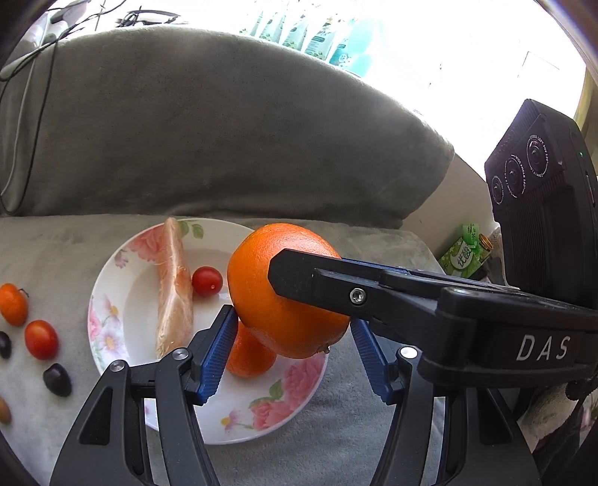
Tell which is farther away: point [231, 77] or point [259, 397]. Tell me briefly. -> Looks like point [231, 77].
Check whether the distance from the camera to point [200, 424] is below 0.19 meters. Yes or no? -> yes
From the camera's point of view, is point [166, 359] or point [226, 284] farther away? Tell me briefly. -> Farther: point [226, 284]
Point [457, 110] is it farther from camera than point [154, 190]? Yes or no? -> yes
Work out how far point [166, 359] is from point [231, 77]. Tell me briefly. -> 0.214 meters
